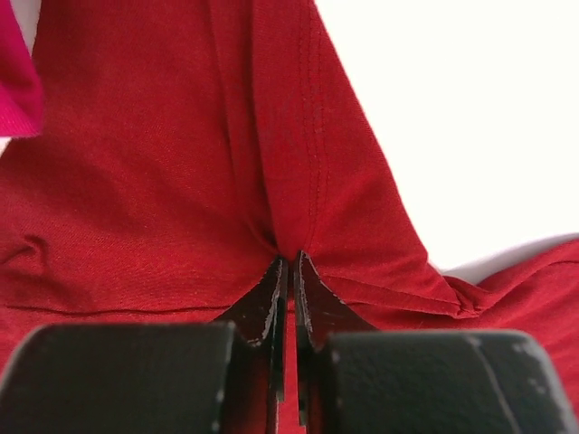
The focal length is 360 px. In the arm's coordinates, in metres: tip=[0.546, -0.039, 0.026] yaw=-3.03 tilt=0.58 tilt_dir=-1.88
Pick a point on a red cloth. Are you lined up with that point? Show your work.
Red cloth: at (208, 146)
Going straight down, the gripper lands at: (286, 255)
Offset right in the image ≈ -0.029 m
Offset up in the image ≈ 0.050 m
Image right, in the arm's axes = (cos(yaw), sin(yaw)) = (cos(-3.03), sin(-3.03)) = (-0.994, -0.111)
Image up, in the arm's axes = (-sin(yaw), cos(yaw)) = (0.111, -0.994)
Move = offset right × image right + offset up × image up = -0.029 × (-0.994, -0.111) + 0.050 × (0.111, -0.994) = (0.034, -0.046) m
Target = tip + move = (0.546, -0.039) + (0.034, -0.046) = (0.580, -0.085) m
Distance to move = √(0.034² + (-0.046)²) = 0.057 m
Lined up (within 0.02 m)? 0.057 ≥ 0.02, so no
